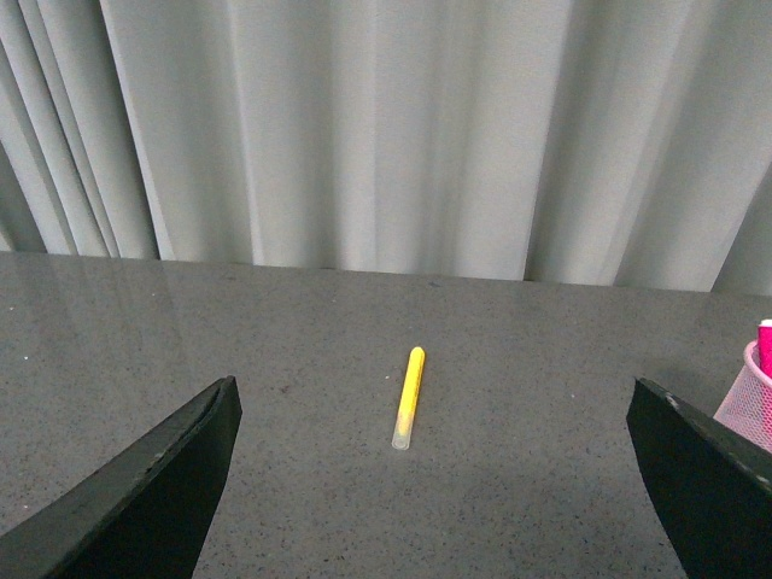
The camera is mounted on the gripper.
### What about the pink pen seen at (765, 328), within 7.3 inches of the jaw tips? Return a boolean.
false

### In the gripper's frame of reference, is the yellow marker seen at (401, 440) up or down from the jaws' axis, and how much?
down: 10.0 inches

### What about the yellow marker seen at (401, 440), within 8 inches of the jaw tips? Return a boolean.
false

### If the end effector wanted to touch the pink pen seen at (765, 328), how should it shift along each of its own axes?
right: 12.0 inches, then down: 5.9 inches, then forward: 9.9 inches

